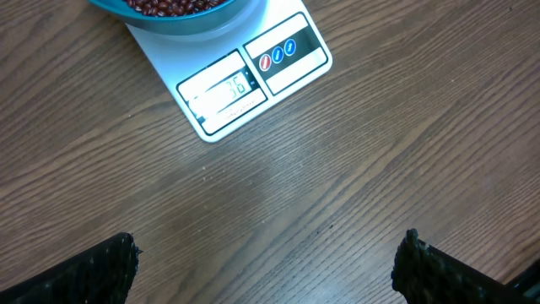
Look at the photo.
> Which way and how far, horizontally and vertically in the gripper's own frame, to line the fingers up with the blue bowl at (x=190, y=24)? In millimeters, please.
Left: 59 millimeters, up: 68 millimeters
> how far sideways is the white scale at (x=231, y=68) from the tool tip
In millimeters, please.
Left: 36 millimeters
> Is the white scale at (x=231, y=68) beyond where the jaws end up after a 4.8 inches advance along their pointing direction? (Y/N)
Y
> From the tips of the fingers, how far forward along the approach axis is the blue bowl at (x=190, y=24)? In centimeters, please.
15.3 centimeters
